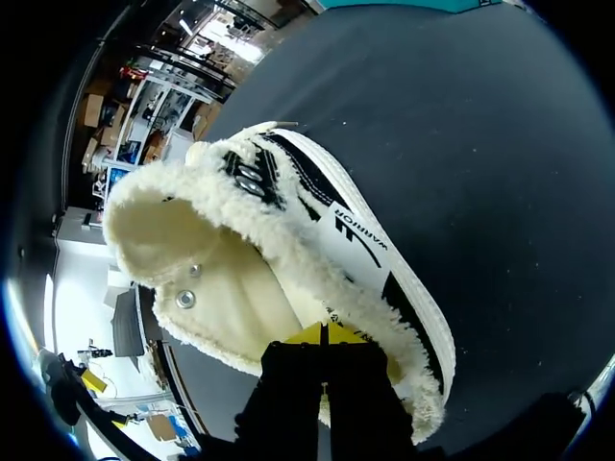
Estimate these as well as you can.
(1) Need depth of the shoe at (x=360, y=252) from the camera. (Unit: metres) A rough figure will do. Just the number.
Solution: 0.07
(2) I'm checking: the point at (x=331, y=118) further than 0.1m from the camera? Reply YES or NO.
Solution: YES
(3) For the point at (x=437, y=270) and the point at (x=339, y=262), whose distance to the camera is larger?
Solution: point at (x=437, y=270)
(4) Work out how far the point at (x=444, y=360) is from the camera's viewpoint. (Unit: metres) A rough figure will do. Just the number.
Solution: 0.06
